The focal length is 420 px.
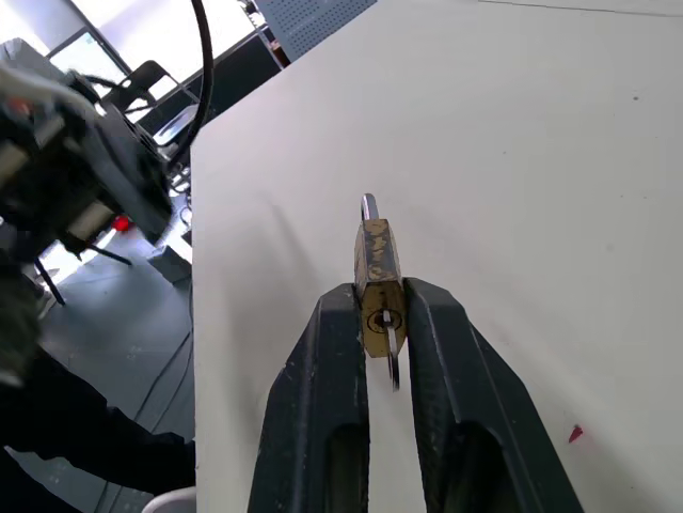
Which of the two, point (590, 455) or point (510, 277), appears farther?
point (510, 277)

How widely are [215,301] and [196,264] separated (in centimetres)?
7.0

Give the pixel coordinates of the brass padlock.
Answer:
(377, 281)

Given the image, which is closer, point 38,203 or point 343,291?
point 343,291

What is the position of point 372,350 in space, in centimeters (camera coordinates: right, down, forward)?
(0.8, 2.1, 9.4)

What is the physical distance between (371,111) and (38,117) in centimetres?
28.3

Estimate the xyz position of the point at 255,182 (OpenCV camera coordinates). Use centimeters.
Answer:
(-8.1, -7.4, 41.7)

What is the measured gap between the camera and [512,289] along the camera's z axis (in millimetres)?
194

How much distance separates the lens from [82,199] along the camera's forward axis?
0.584 feet

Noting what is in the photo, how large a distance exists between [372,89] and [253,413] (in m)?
0.327

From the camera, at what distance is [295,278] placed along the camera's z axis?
282 mm

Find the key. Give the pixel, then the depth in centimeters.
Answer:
(393,359), 9.5 centimeters

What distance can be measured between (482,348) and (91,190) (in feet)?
0.573

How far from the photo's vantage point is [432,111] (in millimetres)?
331

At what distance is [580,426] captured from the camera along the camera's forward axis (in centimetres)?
14.7

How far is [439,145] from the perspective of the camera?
0.970ft

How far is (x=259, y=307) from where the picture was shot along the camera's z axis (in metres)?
0.280

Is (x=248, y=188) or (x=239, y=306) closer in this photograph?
(x=239, y=306)

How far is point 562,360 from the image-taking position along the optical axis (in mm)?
163
